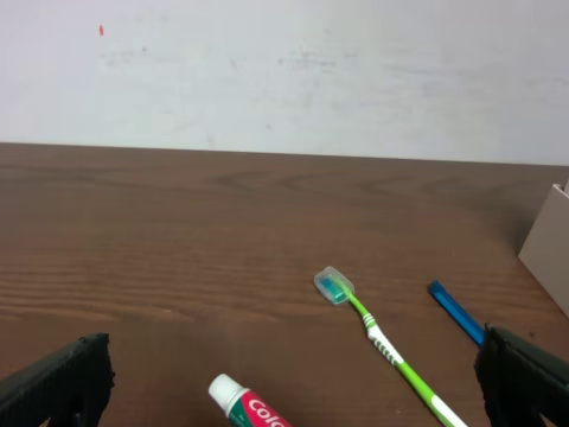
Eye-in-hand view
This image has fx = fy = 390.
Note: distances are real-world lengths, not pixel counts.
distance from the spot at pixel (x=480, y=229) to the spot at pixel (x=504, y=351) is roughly 43.2 cm
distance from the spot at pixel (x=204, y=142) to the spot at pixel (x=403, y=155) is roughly 31.9 cm
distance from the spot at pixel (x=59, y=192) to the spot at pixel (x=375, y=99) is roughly 44.6 cm
